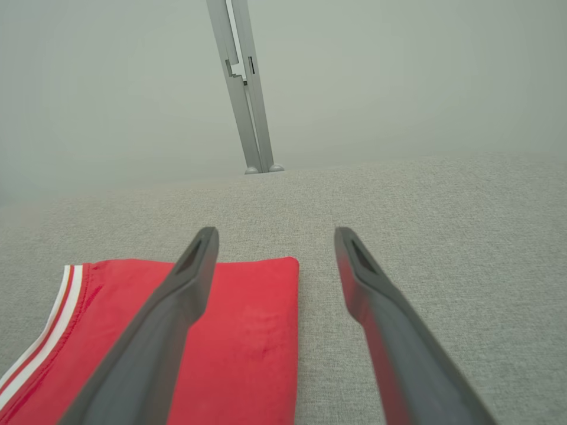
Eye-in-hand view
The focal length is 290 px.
Looking at point (561, 352) and point (352, 97), the one further back is point (352, 97).
Along the camera's viewing axis, point (124, 198) is 45.5 cm out.
Seen from the camera, point (375, 44) lies at a depth of 59.1 cm.
Looking through the camera, point (326, 155) is about 73.8 cm away.
